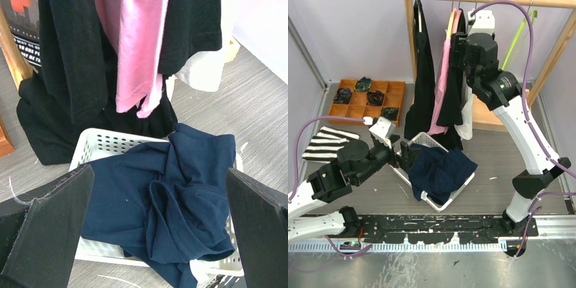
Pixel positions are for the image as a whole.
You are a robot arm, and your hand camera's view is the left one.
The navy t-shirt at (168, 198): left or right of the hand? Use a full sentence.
The navy t-shirt at (168, 198) is positioned to the gripper's right.
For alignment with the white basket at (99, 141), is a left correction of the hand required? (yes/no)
Yes
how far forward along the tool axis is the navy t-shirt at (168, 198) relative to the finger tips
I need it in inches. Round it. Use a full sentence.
In the gripper's forward direction, the gap from the tips to the navy t-shirt at (168, 198) measures 3 in.
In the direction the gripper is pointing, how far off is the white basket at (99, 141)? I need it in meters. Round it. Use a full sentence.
In the pointing direction, the distance still to close between the jaws and the white basket at (99, 141) is 0.20 m.
